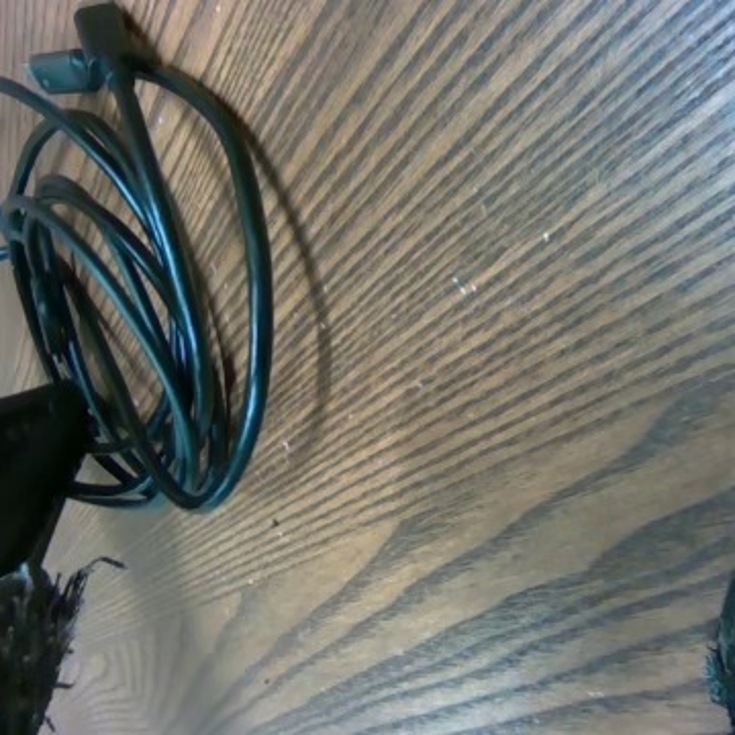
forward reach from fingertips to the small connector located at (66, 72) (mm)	127
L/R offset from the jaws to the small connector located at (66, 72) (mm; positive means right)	-94
